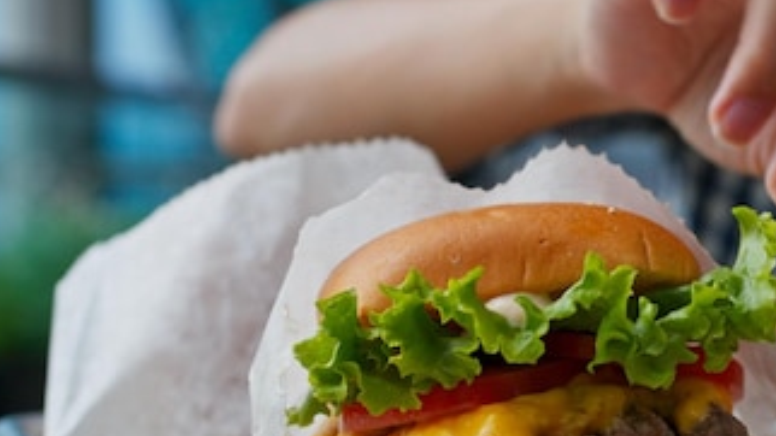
How much length does the burger top bun at (514,251) have? Answer: Somewhere around 3.5 inches.
How far is the white paper wrapper at (420,196) located from the burger at (541,376)? Answer: Just about 3.3 inches.
